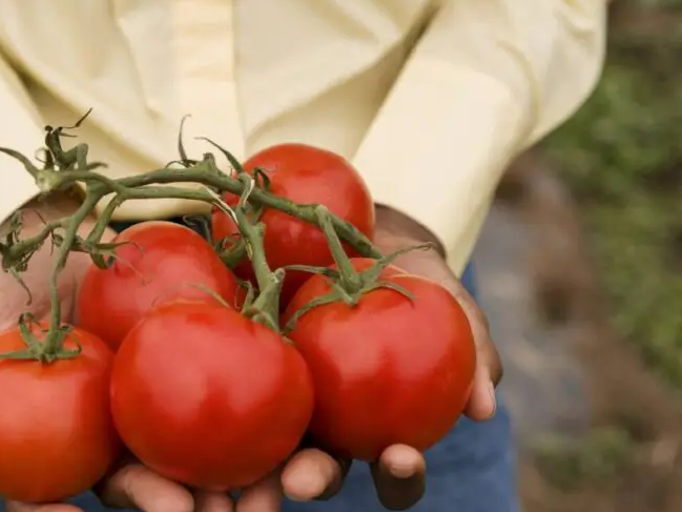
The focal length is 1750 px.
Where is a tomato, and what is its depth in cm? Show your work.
Location: (208, 395)
Endpoints: (117, 357), (303, 433)
Apparent size = sqrt((303 - 117)^2 + (433 - 357)^2) = 201 px
Physical size: about 7.3 cm
Depth = focal length * physical size / apparent size = 1750 * 7.3 / 201 = 63.6 cm
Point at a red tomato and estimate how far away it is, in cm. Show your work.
Location: (386, 364)
Endpoints: (358, 458), (408, 274)
Apparent size = sqrt((408 - 358)^2 + (458 - 274)^2) = 191 px
Physical size: about 7.2 cm
Depth = focal length * physical size / apparent size = 1750 * 7.2 / 191 = 66.0 cm
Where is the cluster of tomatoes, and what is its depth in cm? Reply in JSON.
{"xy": [220, 360], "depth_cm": 63.3}
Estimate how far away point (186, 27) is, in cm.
75.2
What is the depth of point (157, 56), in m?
0.760
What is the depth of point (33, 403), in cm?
65.6
